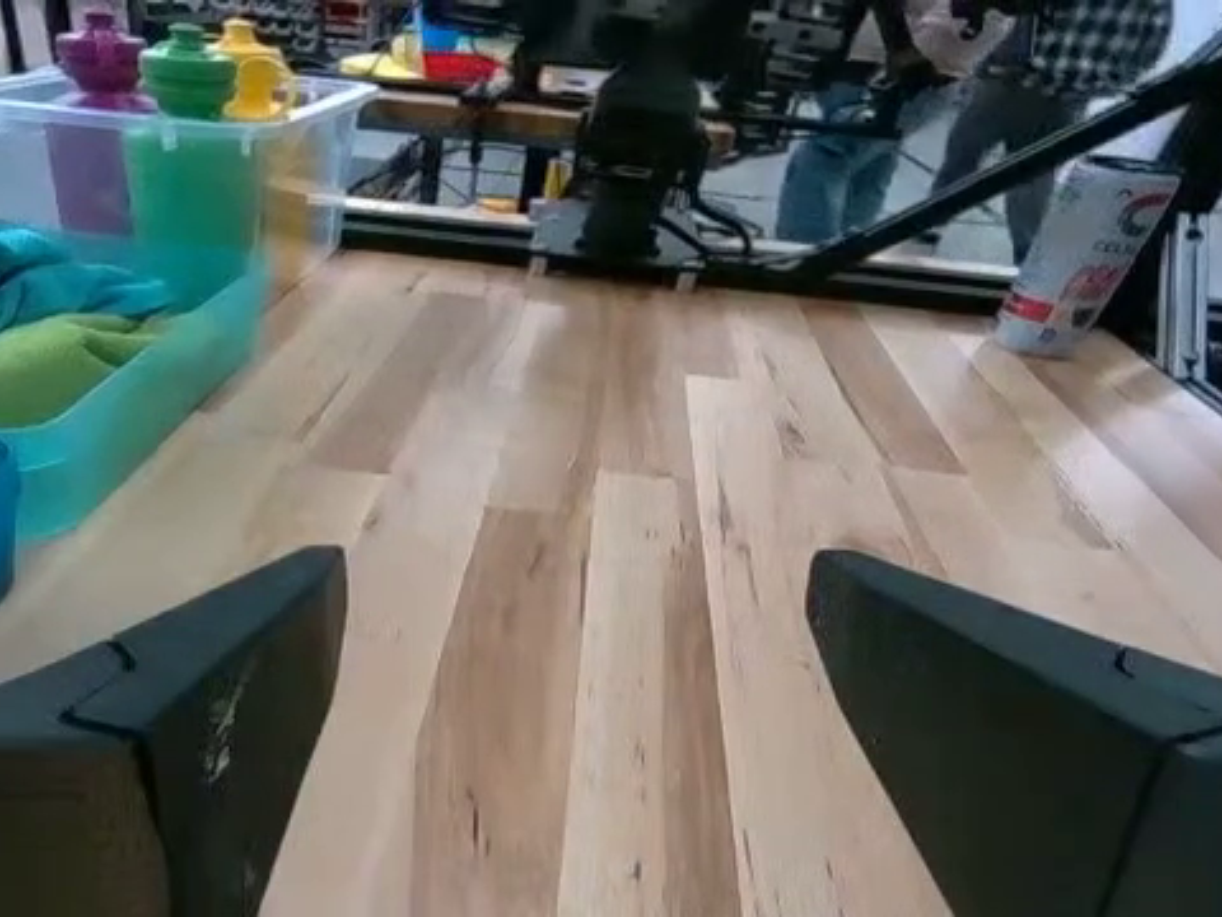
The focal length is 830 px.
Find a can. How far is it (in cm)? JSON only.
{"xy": [1113, 194], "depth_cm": 63.6}
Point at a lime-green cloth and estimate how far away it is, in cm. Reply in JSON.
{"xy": [1, 383], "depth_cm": 40.1}
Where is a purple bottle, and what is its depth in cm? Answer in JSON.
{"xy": [95, 52], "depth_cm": 57.7}
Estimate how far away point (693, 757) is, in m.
0.31
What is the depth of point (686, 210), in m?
0.79
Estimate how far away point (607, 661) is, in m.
0.34
